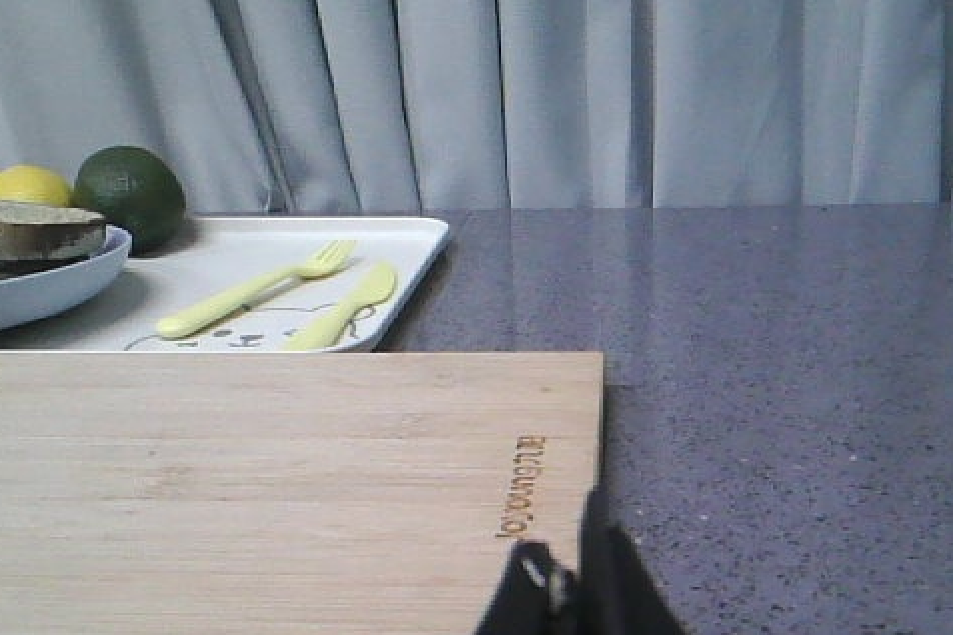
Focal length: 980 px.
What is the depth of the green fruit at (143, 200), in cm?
61.7
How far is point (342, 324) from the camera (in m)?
0.51
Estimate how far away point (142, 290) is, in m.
0.58
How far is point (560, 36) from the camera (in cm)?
73.2
